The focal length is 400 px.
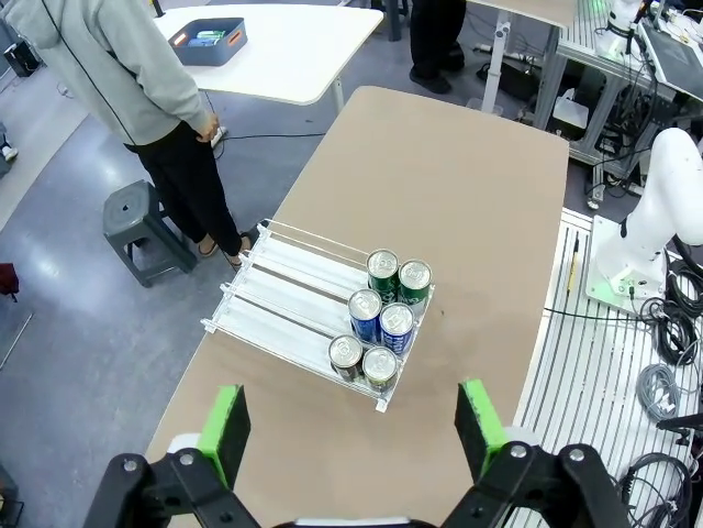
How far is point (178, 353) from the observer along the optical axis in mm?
1668

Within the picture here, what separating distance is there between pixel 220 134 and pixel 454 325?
2.048m

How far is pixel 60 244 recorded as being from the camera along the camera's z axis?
6.713ft

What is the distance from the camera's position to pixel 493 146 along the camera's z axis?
0.898 m

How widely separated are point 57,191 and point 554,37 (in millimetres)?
3295

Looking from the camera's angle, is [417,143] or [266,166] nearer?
[417,143]

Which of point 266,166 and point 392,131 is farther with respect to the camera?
point 266,166

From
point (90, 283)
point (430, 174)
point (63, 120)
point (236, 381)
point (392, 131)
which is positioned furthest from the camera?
point (63, 120)

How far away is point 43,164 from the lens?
2.459 metres

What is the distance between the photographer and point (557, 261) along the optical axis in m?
0.896

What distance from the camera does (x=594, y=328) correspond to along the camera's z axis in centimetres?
80.4

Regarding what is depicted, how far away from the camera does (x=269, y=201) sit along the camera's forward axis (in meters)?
2.041

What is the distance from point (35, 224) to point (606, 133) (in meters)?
3.689

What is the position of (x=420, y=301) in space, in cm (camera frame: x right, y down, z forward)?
(10.9, 5.7, 64.2)

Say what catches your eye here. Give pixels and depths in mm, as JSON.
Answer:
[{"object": "tabletop", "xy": [460, 198], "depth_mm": 833}]

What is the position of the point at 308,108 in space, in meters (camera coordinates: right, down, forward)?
(-0.286, -0.994, 2.333)

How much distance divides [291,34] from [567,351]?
1.318 metres

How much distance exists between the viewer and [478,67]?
7.938 ft
